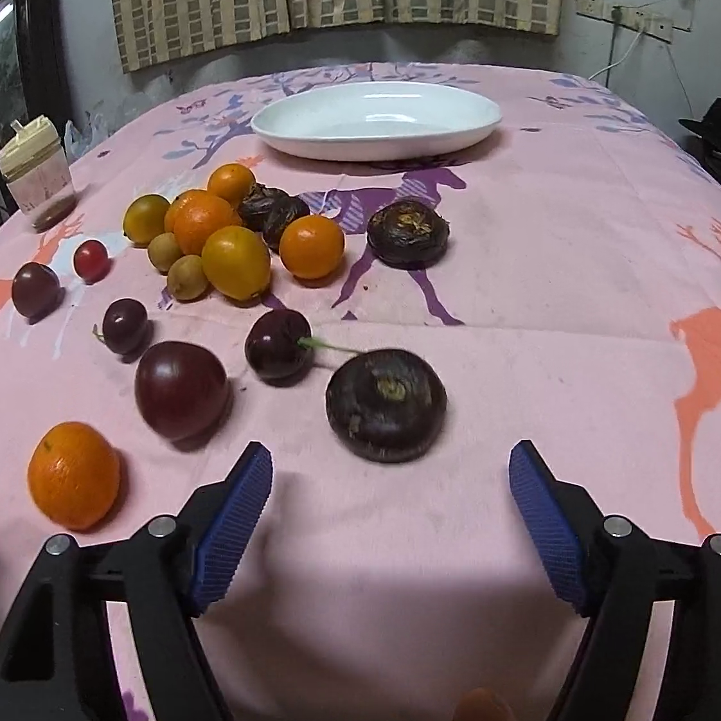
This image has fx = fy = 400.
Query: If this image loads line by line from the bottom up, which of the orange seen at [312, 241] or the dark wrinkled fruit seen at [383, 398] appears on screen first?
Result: the dark wrinkled fruit
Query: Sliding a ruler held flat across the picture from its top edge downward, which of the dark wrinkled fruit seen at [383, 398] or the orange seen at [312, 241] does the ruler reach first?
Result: the orange
